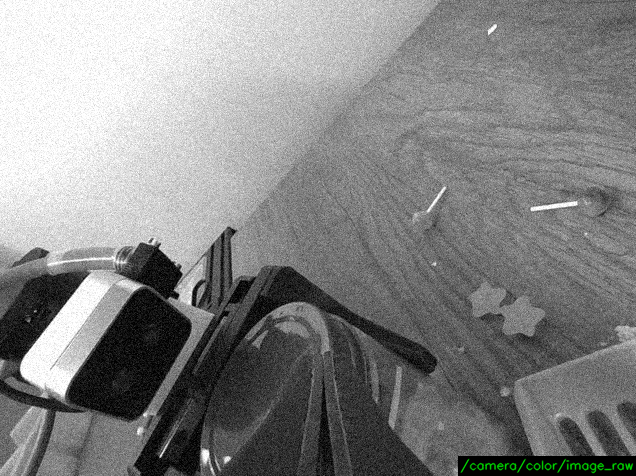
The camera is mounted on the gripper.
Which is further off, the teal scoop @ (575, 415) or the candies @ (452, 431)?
The teal scoop

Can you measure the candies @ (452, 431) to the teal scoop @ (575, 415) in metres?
0.06 m

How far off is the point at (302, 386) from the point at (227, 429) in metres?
0.07 m

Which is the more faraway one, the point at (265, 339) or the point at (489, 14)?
The point at (489, 14)

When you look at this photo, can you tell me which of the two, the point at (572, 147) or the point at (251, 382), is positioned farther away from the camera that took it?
The point at (572, 147)

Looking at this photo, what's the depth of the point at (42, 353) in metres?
0.12 m

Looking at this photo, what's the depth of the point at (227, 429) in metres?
0.13 m

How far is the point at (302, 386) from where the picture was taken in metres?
0.08 m

